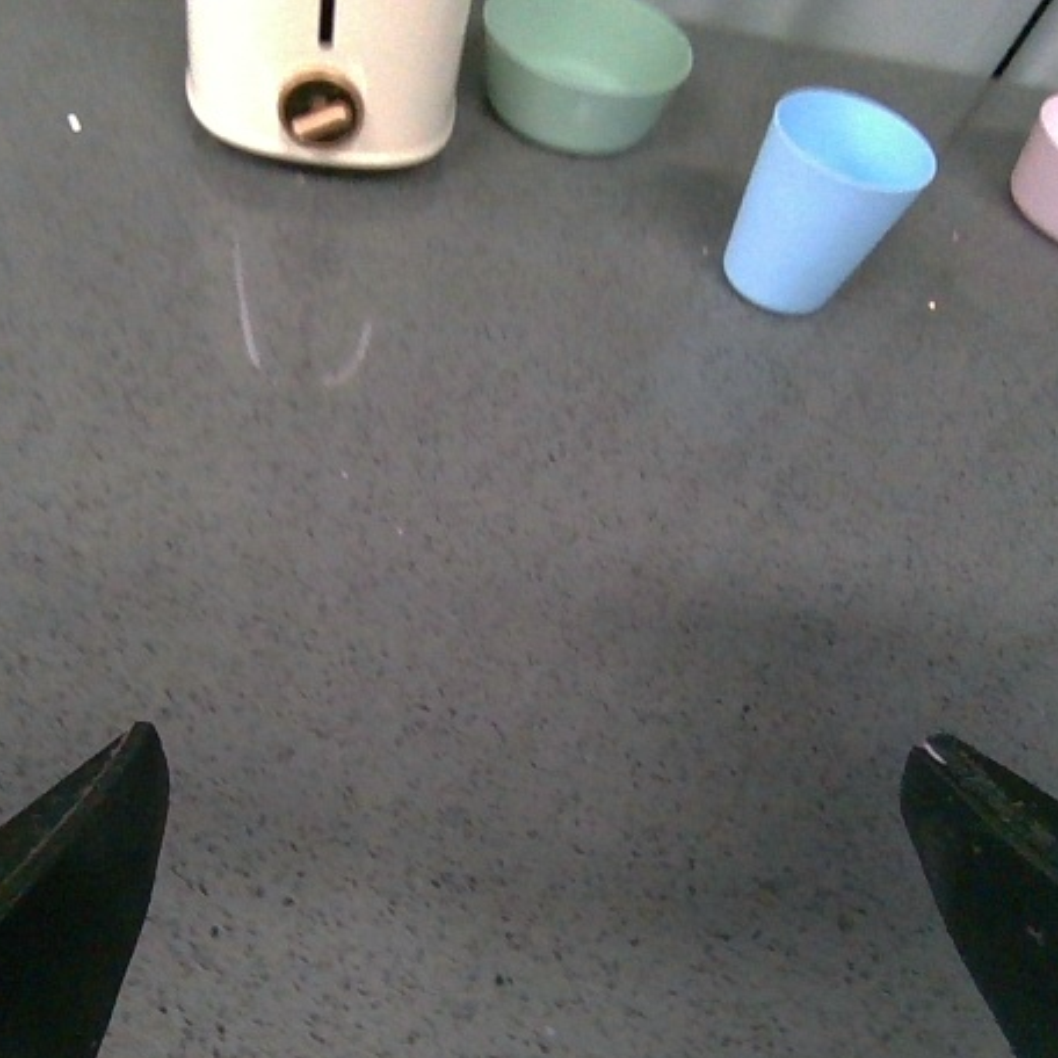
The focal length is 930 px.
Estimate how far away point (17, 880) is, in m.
0.07
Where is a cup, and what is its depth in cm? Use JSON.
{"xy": [845, 184], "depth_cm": 39.8}
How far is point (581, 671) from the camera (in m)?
0.33
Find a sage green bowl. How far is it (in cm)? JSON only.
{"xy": [576, 89], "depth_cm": 47.6}
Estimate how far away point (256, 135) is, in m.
0.44
